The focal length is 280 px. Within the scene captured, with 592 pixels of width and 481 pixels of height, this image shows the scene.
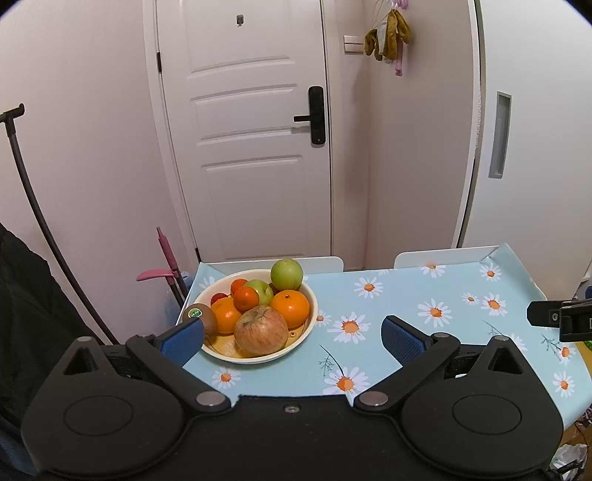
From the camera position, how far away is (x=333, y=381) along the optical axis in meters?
0.342

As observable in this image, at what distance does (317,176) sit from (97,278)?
1066 mm

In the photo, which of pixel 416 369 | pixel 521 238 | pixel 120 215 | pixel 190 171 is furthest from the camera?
pixel 190 171

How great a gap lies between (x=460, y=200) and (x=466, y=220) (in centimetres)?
6.4

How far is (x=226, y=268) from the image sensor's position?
52.7 cm

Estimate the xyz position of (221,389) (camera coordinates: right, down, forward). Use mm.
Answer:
(-98, 182, 338)

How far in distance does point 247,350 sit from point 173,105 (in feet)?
4.075

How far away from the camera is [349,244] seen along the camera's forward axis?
1.538 m

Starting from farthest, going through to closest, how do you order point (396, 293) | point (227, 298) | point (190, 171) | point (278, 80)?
point (190, 171)
point (278, 80)
point (396, 293)
point (227, 298)

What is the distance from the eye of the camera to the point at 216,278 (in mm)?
512

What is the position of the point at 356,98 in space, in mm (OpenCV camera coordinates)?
(293, -724, 1099)

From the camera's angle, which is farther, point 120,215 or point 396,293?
point 120,215

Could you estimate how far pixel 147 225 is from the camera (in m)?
1.106

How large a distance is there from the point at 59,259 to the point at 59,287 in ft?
0.397

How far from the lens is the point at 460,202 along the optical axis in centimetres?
53.4

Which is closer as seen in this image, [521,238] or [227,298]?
[227,298]

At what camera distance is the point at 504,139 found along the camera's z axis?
441 mm

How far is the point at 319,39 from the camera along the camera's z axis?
945mm

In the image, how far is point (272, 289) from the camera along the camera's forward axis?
0.459 m

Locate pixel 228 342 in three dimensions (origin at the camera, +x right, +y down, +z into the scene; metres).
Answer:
(-0.099, 0.132, 0.399)

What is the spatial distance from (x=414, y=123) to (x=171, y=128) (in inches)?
42.67

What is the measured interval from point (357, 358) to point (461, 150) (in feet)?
1.586

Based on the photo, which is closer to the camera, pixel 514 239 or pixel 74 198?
pixel 514 239
